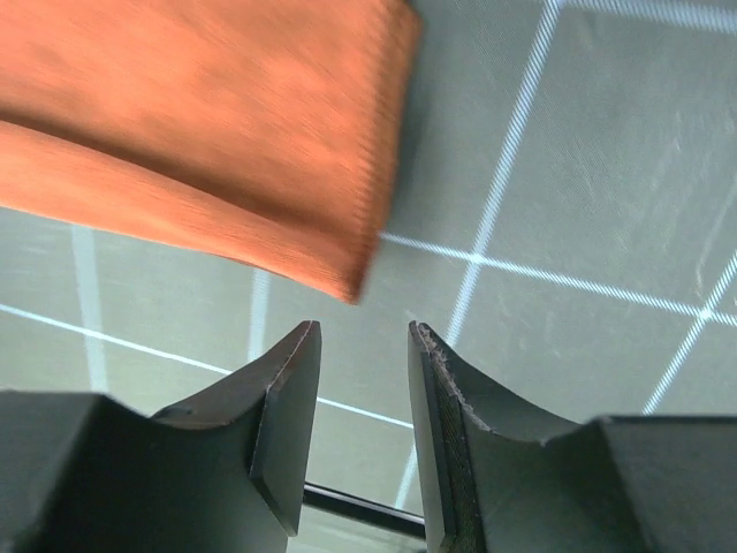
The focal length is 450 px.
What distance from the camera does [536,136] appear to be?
0.608 feet

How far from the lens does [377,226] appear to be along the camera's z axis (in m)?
0.20

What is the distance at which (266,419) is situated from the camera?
7.5 cm

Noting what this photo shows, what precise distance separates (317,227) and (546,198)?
10.1 centimetres

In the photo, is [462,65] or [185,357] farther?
[185,357]

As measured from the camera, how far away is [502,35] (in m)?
0.17

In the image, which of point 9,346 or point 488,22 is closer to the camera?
point 488,22

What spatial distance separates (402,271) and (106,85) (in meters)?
0.16

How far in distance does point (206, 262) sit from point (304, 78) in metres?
0.11

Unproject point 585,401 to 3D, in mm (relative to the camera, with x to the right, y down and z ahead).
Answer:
(111, 64, 230)

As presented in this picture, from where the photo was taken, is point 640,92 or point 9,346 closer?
point 640,92

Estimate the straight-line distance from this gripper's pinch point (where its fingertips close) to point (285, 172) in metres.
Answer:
0.09

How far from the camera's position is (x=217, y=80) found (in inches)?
7.38

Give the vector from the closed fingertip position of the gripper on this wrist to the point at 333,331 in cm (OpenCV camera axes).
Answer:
(-1.7, 1.2, 9.6)

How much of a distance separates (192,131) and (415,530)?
27.1 centimetres

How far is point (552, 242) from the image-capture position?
0.20m

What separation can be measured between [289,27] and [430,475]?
0.544 ft

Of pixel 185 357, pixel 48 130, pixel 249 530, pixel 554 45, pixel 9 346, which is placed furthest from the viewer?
pixel 9 346

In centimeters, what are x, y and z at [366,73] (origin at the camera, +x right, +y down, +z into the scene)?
(-0.1, -7.9, 17.5)

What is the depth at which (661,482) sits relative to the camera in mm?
31

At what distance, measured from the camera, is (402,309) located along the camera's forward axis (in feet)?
0.76

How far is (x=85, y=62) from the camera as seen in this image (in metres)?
0.20

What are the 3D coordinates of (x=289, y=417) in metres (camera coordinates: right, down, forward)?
(-0.017, 0.030, 0.094)

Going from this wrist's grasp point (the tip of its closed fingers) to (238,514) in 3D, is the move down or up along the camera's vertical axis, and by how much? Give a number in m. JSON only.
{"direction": "down", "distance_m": 0.018}

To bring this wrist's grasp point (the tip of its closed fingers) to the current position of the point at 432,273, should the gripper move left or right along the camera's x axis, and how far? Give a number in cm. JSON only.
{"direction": "right", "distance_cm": 3.3}

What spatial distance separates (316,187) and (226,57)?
63 mm

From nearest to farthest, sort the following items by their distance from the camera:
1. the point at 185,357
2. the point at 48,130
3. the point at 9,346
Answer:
1. the point at 48,130
2. the point at 185,357
3. the point at 9,346
